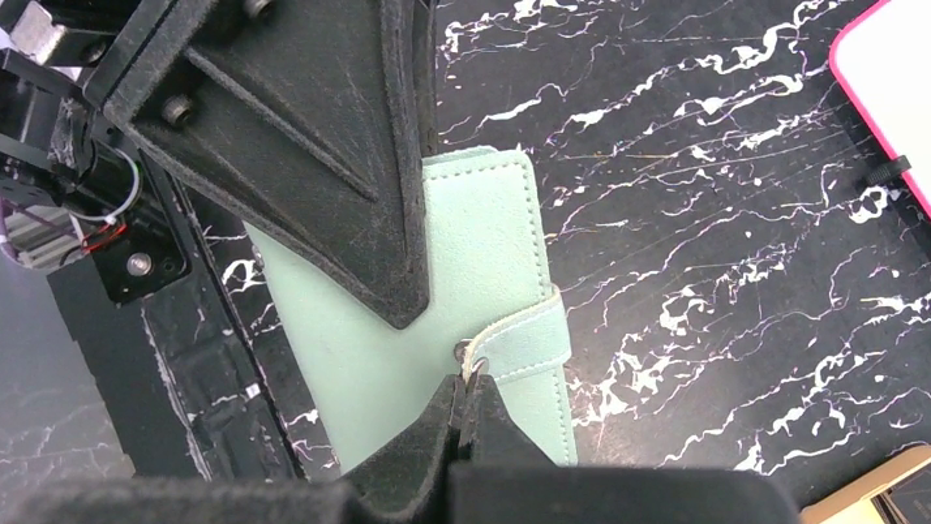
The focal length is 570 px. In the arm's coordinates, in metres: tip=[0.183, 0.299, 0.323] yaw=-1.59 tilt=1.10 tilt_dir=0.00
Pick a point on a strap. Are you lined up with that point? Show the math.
Strap: pixel (524, 344)
Going straight down, the gripper lands at: (494, 426)
Error right in the image ≈ 0.016 m
Error up in the image ≈ 0.012 m
Image right, in the arm's axes = (cos(yaw), sin(yaw)) = (cos(-1.59), sin(-1.59)) = (-0.019, -1.000)
Image up, in the arm's axes = (-sin(yaw), cos(yaw)) = (1.000, -0.019)
Move = error right × image right + error up × image up = 0.016 × (-0.019, -1.000) + 0.012 × (1.000, -0.019) = (0.012, -0.016) m
New position = tip + move = (0.183, 0.299) + (0.012, -0.016) = (0.195, 0.283) m
Length of the move = √(0.012² + (-0.016)²) = 0.02000 m
Lined up (within 0.02 m)? 0.02000 ≥ 0.02, so no
